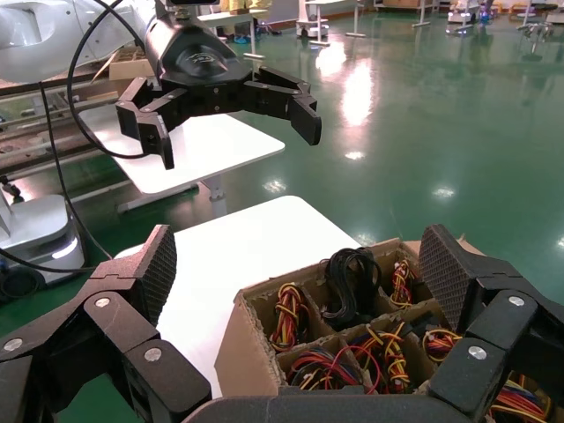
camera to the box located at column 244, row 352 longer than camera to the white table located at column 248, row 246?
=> No
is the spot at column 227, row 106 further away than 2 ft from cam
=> No
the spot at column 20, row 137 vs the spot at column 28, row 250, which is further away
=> The spot at column 20, row 137
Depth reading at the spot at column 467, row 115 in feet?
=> About 9.9 ft
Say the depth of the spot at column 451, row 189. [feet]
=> About 7.1 ft
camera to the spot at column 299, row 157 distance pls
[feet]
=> About 8.4 ft
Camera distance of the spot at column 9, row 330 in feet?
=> About 4.4 ft
